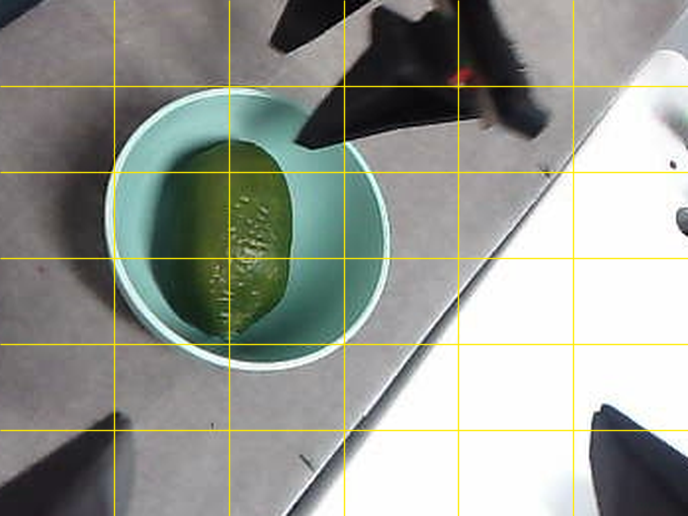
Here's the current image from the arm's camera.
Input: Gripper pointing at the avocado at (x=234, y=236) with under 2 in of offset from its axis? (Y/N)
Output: N
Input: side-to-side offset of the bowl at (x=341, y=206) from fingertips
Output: The left/right gap between the gripper fingers and the bowl at (x=341, y=206) measures 0.5 in left.
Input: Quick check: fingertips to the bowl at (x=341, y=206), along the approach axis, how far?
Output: Counting only the direction the gripper points, the bowl at (x=341, y=206) is ahead of the jaw tips by 11.0 in.
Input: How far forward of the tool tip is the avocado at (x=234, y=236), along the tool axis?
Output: The remaining forward travel before the fingers are even with the avocado at (x=234, y=236) is 9.2 in.
